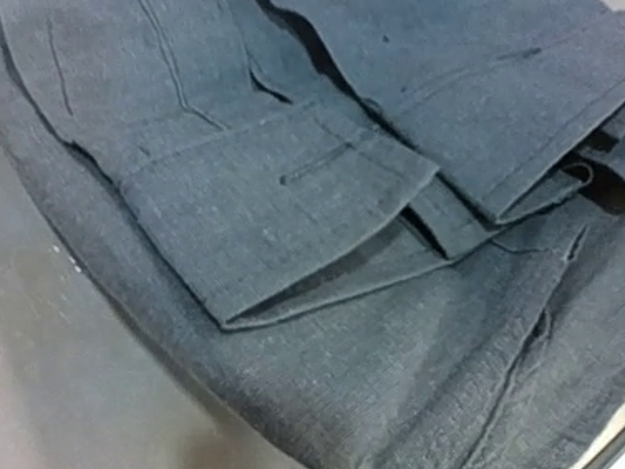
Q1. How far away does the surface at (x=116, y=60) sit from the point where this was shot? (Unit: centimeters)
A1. ~17.5 cm

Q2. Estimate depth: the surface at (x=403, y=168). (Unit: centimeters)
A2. ~17.0 cm

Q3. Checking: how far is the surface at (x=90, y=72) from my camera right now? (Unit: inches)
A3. ~6.7 in

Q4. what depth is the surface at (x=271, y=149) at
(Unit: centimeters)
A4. ~17.2 cm

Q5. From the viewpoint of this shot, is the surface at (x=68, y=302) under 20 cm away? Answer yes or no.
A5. yes

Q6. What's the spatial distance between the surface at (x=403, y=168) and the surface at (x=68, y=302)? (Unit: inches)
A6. ~4.4 in

